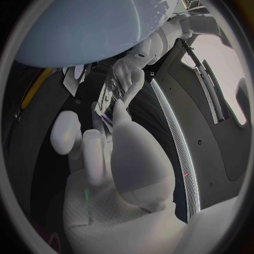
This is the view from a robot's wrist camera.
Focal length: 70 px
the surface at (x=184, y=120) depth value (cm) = 117
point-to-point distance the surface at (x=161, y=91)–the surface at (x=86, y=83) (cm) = 196
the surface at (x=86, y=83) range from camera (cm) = 76
